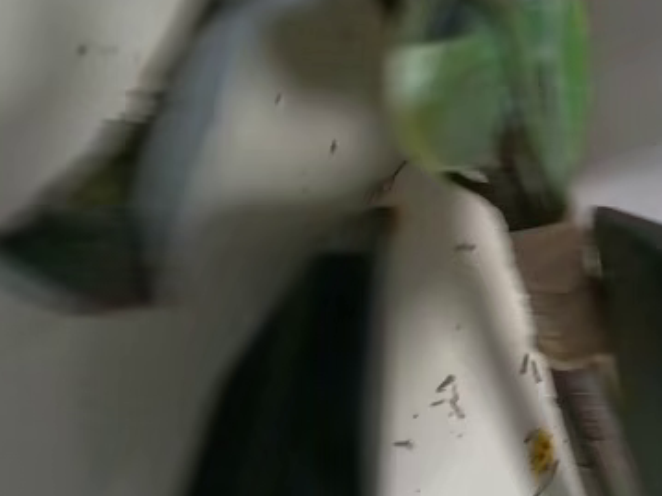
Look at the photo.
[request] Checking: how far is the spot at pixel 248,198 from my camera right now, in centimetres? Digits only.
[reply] 10
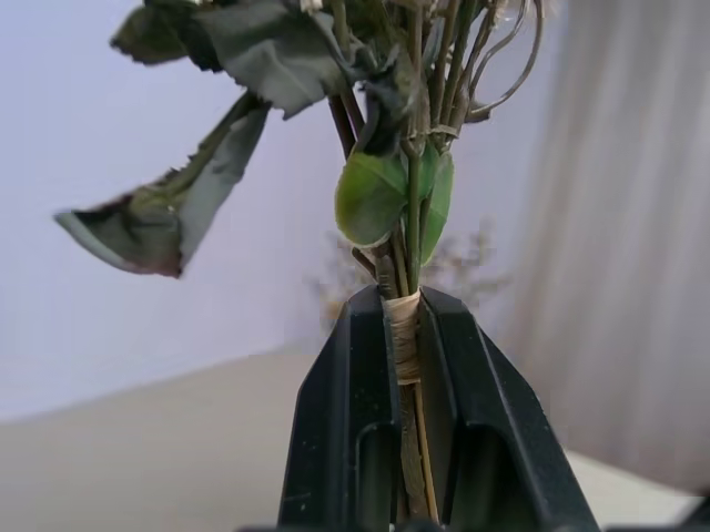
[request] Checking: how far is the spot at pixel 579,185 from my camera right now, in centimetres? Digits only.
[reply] 114
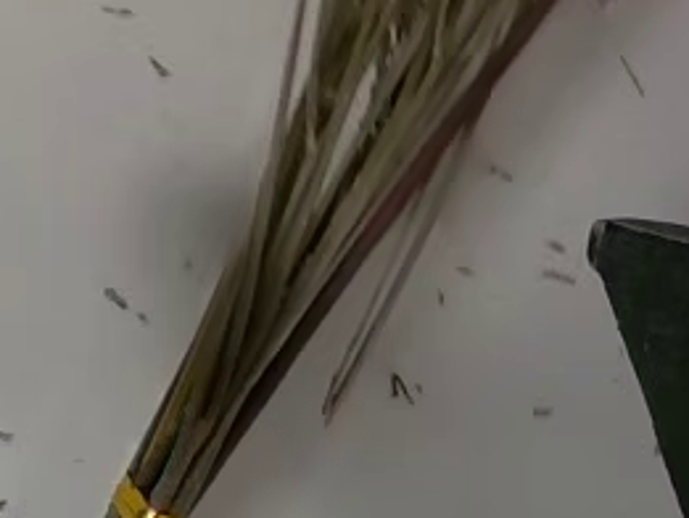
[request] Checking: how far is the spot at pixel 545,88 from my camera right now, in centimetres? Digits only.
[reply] 15
